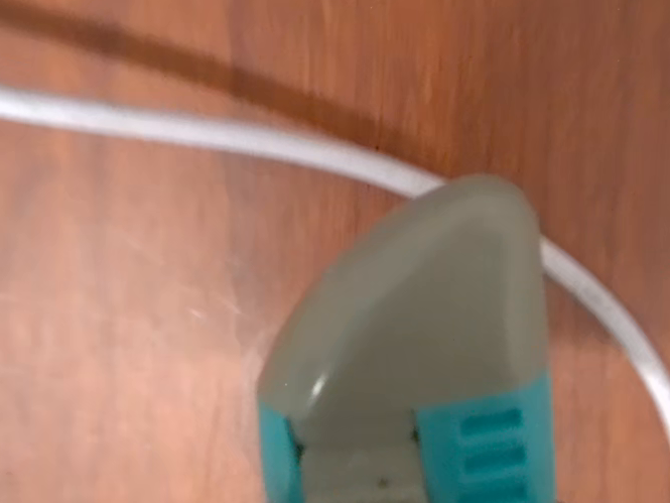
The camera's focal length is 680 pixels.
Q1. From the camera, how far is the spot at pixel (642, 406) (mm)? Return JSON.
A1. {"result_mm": 127}

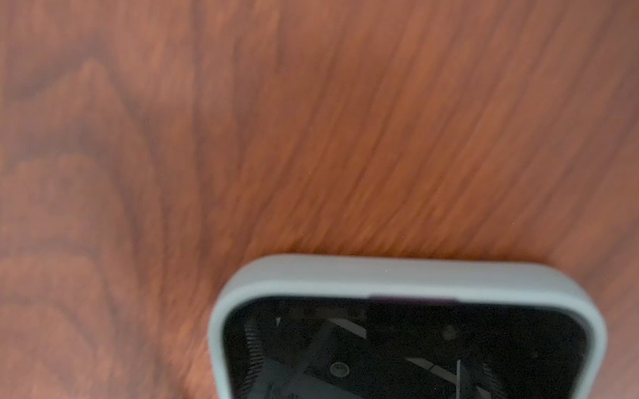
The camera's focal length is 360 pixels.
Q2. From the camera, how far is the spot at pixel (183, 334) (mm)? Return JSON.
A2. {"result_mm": 83}

